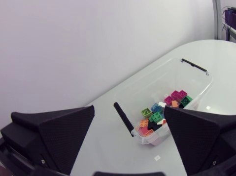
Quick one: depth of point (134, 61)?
~654 millimetres

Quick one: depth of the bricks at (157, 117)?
~383 millimetres

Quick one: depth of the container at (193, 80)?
~332 millimetres

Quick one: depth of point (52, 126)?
~55 millimetres

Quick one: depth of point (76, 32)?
~441 millimetres

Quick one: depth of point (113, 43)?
~548 millimetres

